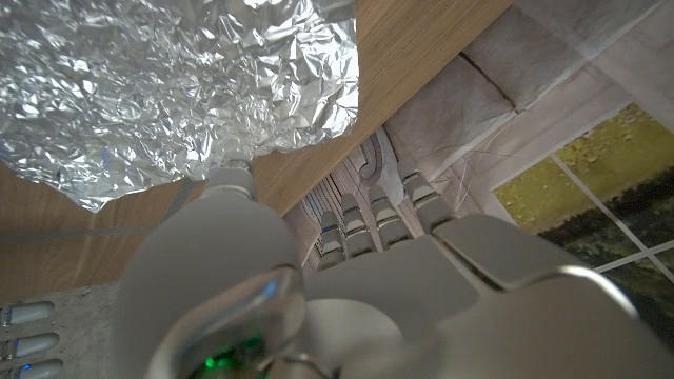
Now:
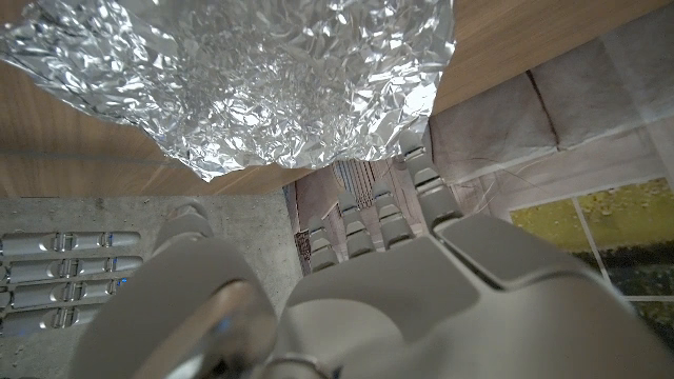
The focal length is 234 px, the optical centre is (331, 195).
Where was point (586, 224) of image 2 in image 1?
[577, 179]
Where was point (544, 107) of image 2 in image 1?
[489, 79]
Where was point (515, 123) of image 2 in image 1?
[467, 102]
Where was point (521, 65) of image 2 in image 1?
[453, 46]
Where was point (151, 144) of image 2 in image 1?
[57, 204]
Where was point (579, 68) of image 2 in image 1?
[507, 35]
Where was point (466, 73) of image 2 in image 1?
[401, 61]
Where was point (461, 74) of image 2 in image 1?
[396, 62]
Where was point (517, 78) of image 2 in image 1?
[454, 62]
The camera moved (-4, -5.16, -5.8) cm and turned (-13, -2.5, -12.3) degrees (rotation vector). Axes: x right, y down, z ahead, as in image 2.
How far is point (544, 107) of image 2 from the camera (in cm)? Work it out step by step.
In image 1: (489, 79)
Lens distortion: small, but non-square pixels can throw off triangulation
Depth ≈ 34.6 cm
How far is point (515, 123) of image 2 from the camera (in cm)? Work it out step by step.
In image 1: (467, 102)
Lens distortion: small, but non-square pixels can throw off triangulation
Depth ≈ 36.9 cm
